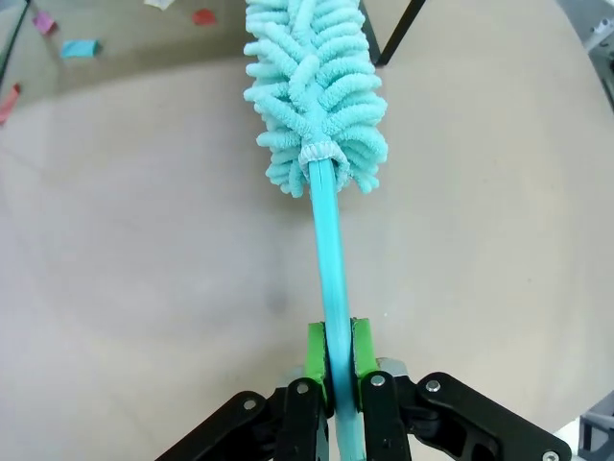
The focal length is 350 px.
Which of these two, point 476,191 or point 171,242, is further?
point 476,191

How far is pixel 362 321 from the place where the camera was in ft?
0.447

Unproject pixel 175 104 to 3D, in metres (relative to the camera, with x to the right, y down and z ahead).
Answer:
(-0.110, -0.106, 0.251)

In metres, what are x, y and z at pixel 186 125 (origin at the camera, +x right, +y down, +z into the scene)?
(-0.098, -0.087, 0.250)

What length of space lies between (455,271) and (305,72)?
0.706ft

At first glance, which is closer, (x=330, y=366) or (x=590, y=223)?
(x=330, y=366)

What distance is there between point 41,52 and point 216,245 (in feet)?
0.896

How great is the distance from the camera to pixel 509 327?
0.915ft

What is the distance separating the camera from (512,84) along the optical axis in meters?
0.323

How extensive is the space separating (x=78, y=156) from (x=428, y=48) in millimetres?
339

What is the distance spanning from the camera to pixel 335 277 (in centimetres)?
12.7

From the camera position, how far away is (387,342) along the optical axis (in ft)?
0.838

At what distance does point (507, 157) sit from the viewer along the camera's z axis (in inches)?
11.96

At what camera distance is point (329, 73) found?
0.413ft

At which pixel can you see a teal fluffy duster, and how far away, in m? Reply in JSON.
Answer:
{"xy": [316, 96], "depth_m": 0.127}

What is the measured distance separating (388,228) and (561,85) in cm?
34.2

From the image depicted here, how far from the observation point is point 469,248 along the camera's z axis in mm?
280
